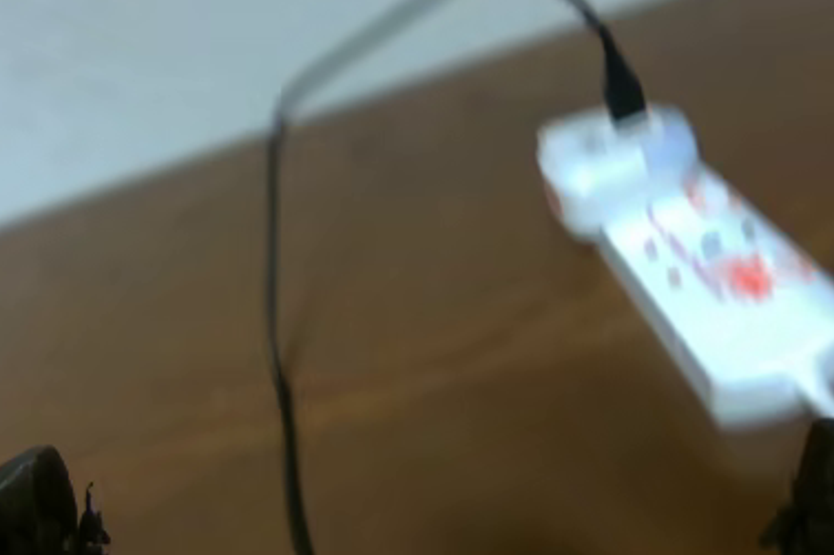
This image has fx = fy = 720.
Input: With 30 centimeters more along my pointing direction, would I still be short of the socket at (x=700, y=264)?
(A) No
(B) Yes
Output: (A) No
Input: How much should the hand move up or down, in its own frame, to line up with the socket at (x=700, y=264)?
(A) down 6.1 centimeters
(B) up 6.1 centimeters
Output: (A) down 6.1 centimeters
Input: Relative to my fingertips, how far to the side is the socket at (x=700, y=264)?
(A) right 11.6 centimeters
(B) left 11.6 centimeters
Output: (A) right 11.6 centimeters
